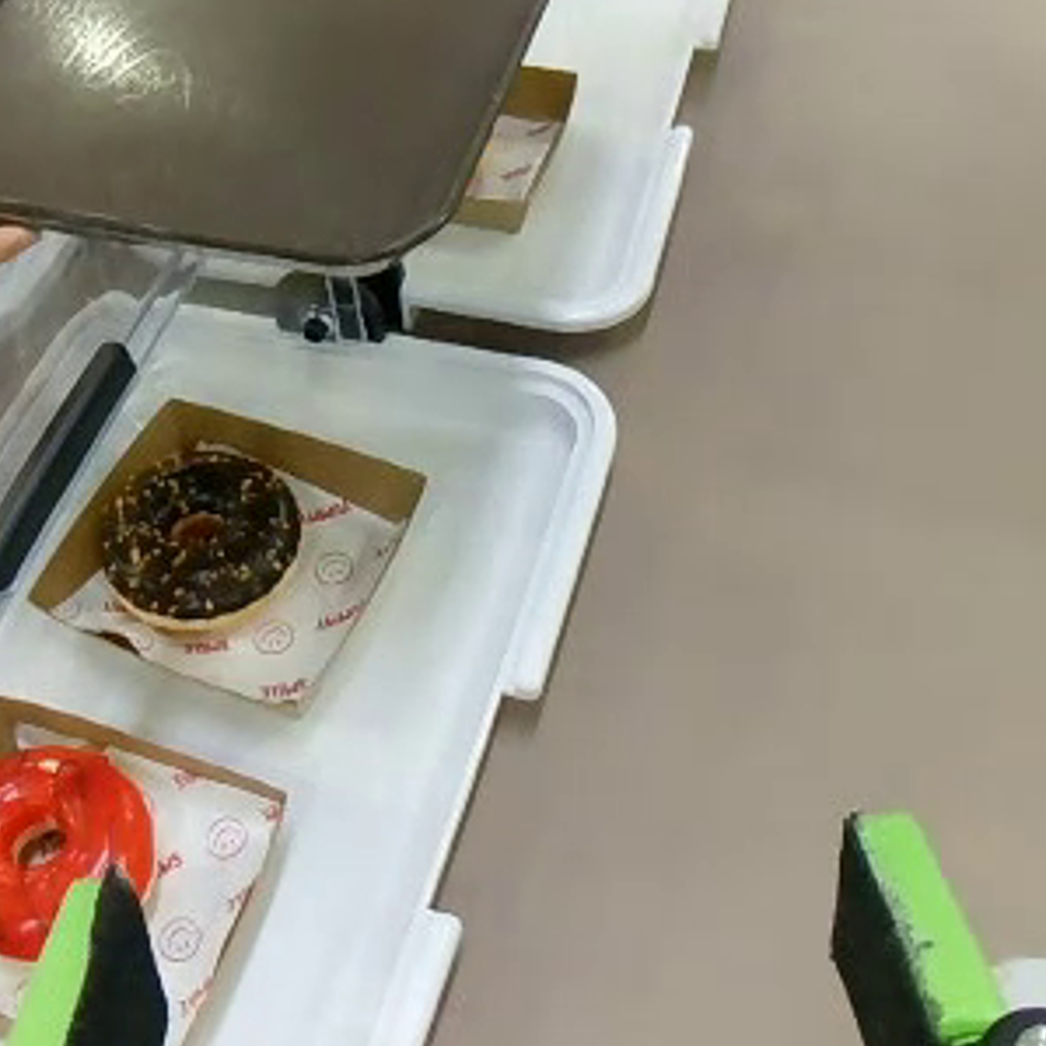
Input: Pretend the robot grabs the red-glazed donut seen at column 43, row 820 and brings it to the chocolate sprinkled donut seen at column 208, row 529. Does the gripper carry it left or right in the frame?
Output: right
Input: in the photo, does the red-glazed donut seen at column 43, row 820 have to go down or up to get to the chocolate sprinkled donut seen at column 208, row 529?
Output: up
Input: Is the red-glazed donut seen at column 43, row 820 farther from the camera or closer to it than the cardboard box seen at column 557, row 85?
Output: closer
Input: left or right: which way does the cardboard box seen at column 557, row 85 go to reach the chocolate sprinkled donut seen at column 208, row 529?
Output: left
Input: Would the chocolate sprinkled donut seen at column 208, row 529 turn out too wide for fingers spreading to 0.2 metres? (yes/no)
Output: No.
